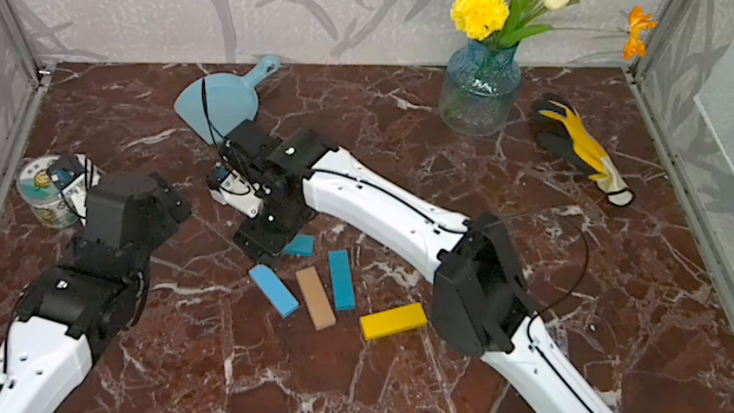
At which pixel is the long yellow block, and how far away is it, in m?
(376, 324), 0.911 m
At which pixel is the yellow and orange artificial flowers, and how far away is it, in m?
(496, 0), 0.892 m
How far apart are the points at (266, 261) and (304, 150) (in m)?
0.222
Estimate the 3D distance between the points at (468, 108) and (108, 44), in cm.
68.8
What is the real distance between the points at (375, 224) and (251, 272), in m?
0.350
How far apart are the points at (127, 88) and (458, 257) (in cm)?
80.0
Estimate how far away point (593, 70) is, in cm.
124.6
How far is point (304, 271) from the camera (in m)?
0.959
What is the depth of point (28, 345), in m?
0.514
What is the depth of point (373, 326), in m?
0.907
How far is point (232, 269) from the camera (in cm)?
96.7
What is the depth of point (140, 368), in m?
0.877
